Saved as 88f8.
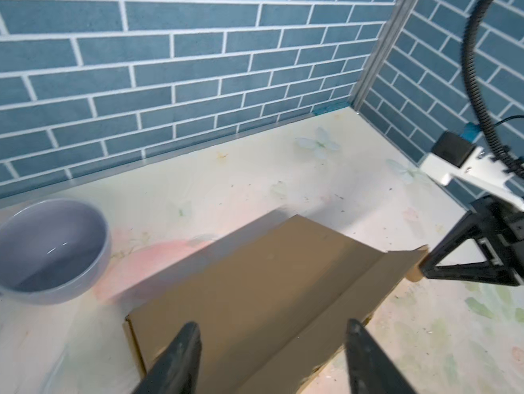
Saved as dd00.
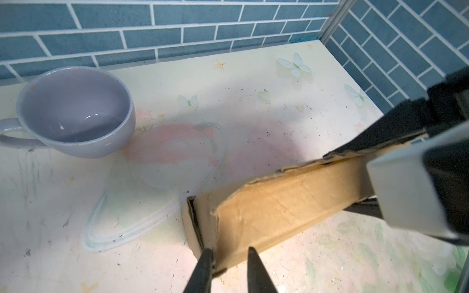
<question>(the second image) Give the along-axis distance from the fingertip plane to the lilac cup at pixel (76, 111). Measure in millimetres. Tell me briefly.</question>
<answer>207 millimetres ahead.</answer>
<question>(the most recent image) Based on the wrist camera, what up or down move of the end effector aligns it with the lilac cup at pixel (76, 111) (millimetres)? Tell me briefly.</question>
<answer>Shift 36 millimetres up to line up.</answer>
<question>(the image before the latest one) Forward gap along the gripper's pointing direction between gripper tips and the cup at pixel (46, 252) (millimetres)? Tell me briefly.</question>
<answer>Estimated 226 millimetres.</answer>
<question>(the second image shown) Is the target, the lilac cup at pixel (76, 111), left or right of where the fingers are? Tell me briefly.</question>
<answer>For the lilac cup at pixel (76, 111), it's left.</answer>
